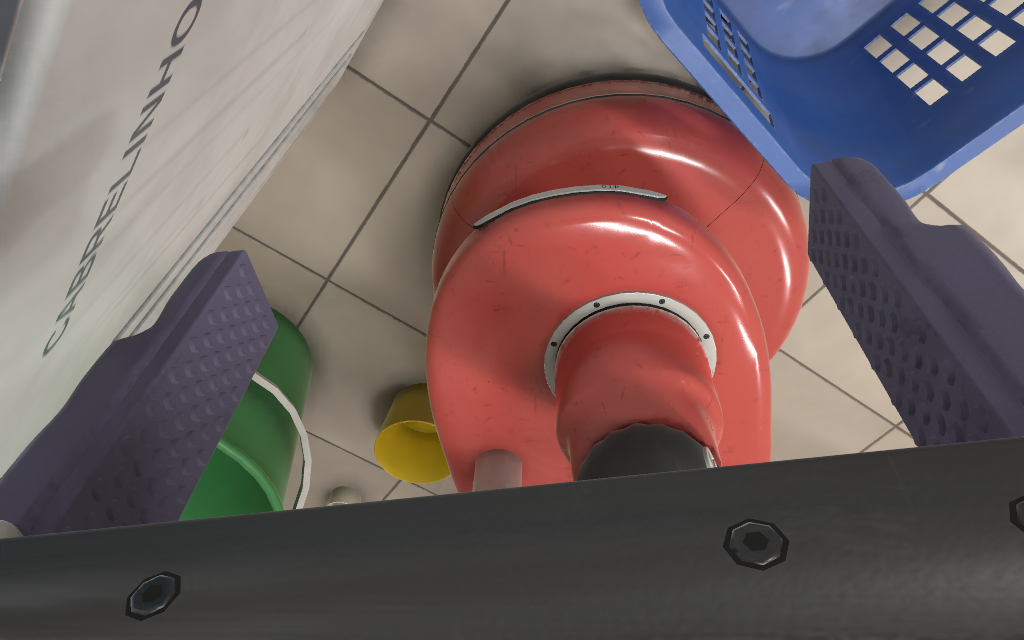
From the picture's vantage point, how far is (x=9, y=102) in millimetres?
120

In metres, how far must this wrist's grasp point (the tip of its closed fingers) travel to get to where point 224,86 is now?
0.167

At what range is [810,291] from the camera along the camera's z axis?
110.8 centimetres

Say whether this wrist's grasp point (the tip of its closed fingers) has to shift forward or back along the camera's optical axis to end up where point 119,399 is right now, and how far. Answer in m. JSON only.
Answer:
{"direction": "back", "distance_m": 0.037}

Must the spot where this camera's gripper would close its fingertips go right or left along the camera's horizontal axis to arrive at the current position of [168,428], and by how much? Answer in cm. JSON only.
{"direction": "left", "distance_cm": 5.6}

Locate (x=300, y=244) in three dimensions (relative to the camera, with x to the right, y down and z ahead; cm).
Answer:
(-30.7, -11.0, 109.6)

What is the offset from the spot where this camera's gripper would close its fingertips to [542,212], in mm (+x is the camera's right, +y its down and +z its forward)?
(25, -81, 515)

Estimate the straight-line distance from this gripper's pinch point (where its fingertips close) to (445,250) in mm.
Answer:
771

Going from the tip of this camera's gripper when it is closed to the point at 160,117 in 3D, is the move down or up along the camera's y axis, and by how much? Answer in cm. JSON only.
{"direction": "up", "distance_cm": 4.1}

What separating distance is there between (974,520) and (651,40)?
94.0cm

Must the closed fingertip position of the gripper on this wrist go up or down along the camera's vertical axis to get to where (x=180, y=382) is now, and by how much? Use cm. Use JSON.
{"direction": "down", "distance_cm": 2.4}

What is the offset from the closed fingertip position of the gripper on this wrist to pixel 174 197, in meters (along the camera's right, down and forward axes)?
(-0.133, -0.034, 0.141)

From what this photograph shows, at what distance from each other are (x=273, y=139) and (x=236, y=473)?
775mm

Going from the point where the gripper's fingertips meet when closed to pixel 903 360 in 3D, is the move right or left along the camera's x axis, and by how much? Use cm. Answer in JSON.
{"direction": "right", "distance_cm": 5.2}

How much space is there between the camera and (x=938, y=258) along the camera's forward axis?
0.345ft

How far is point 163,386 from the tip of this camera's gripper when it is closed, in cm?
7.0

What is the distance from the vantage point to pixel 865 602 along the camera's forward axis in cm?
5.2

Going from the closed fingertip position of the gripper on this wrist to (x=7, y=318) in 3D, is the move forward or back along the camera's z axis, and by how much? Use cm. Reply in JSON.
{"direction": "forward", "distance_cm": 2.3}

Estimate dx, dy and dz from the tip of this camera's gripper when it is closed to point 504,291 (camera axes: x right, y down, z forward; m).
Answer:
(-0.009, -0.013, 0.548)
